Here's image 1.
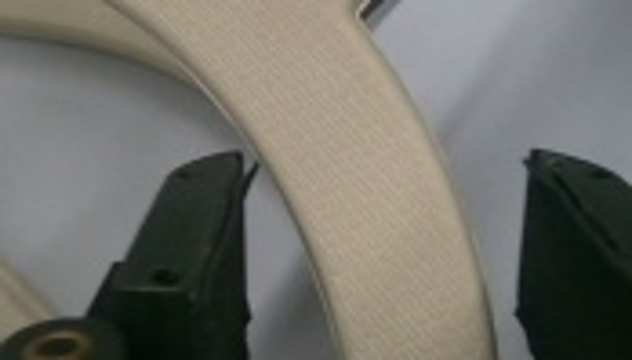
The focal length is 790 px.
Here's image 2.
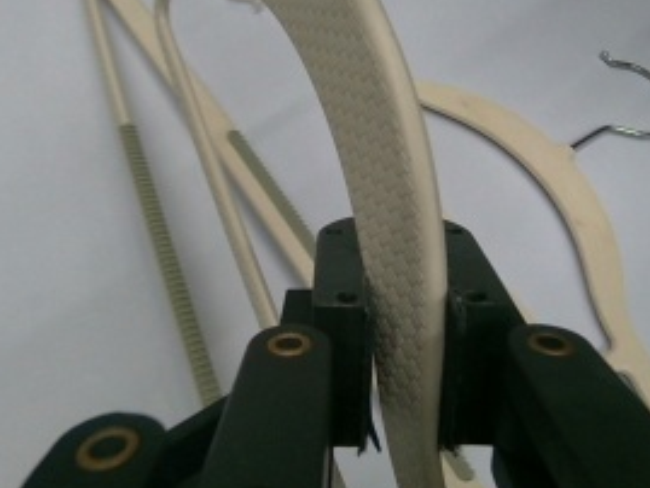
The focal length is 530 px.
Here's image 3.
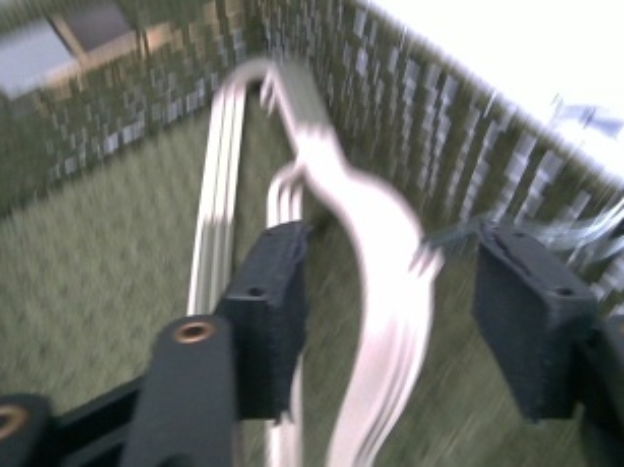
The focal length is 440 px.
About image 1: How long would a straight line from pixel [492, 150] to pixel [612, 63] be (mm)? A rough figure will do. 30
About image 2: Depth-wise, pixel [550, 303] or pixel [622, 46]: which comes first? pixel [550, 303]
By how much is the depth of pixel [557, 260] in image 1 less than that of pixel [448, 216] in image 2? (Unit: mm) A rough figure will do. 117
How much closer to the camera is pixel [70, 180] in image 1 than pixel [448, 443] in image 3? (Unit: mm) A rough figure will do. 65
